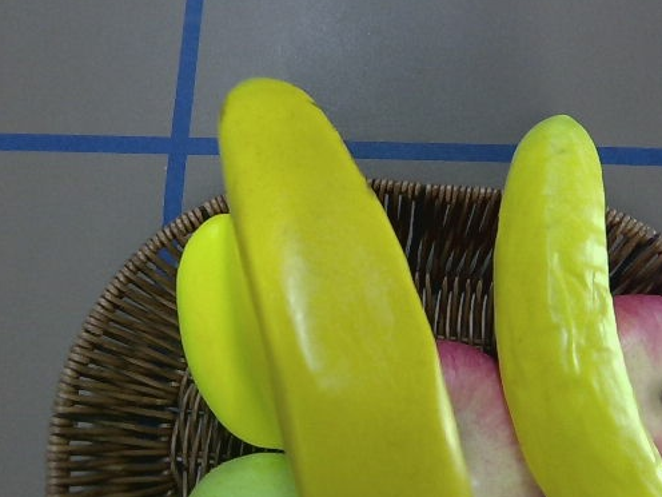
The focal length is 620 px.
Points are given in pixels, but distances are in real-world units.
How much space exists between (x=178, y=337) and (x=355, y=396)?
185 millimetres

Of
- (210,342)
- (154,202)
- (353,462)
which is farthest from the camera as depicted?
(154,202)

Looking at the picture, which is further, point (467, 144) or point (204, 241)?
point (467, 144)

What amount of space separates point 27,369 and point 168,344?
0.080m

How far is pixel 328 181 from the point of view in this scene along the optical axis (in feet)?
0.507

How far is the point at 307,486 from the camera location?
0.451 ft

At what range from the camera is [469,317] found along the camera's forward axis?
1.013 feet

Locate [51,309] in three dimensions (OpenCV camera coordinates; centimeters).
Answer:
(-14.6, 3.2, 32.3)

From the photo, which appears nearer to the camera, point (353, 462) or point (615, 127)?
point (353, 462)

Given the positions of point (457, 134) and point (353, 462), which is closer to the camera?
point (353, 462)

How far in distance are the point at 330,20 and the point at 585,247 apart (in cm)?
20.9

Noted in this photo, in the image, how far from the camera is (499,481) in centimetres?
22.2

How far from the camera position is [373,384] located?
13.5 cm

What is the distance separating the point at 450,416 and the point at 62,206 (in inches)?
10.55

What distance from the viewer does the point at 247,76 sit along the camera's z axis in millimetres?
349

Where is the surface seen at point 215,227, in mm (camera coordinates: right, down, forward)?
(-48, -9, 259)

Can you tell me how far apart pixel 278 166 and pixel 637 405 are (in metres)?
0.145

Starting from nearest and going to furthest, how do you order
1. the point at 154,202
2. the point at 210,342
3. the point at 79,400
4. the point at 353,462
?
1. the point at 353,462
2. the point at 210,342
3. the point at 79,400
4. the point at 154,202

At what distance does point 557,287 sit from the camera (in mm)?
214

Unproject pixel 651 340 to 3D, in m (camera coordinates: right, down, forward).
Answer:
(0.120, 0.034, 0.229)

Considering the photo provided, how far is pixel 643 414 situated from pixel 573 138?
11.2 centimetres

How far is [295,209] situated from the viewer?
0.150m

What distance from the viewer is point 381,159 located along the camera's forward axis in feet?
1.103
